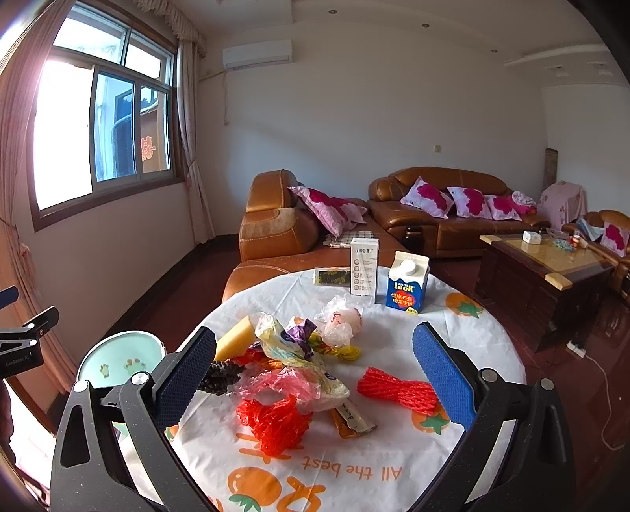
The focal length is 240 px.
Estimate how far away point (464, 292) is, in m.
1.562
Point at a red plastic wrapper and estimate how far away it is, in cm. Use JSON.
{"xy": [276, 425], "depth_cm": 20.7}
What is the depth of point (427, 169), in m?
2.486
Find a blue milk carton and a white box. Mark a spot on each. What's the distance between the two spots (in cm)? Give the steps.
Blue milk carton: at (410, 269), depth ≈ 43.2 cm
White box: at (364, 249), depth ≈ 46.6 cm
Gap across the image ≈ 9.1 cm
Depth gap = 46.6 - 43.2 = 3.4 cm
Straight-line distance = √(gap across the image² + depth gap²) = √(9.1² + 3.4²) = 9.7 cm
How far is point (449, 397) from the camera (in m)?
0.068
